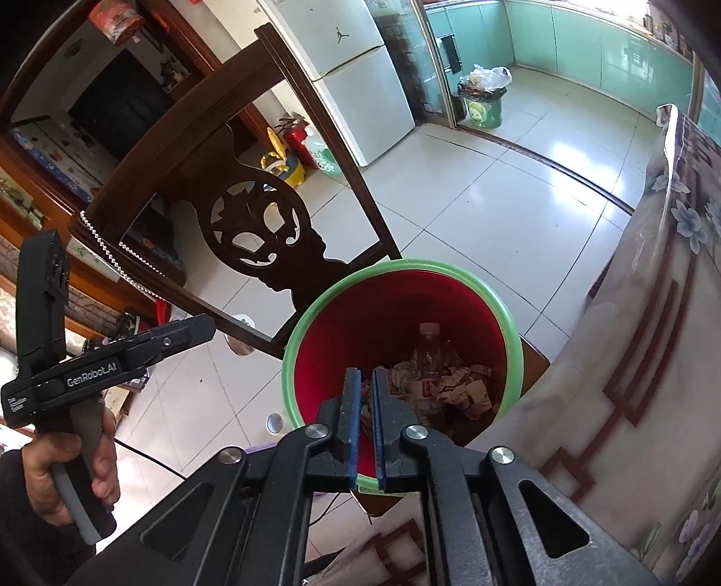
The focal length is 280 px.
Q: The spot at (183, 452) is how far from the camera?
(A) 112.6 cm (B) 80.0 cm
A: A
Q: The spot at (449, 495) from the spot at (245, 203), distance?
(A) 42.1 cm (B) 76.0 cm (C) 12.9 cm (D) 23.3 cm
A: A
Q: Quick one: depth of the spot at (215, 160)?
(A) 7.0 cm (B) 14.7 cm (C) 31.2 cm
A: C
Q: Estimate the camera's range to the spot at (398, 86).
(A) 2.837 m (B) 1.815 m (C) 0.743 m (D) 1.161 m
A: D
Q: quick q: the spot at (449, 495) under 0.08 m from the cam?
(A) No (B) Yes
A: B
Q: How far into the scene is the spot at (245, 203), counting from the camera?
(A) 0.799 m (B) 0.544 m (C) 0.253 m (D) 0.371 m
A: D
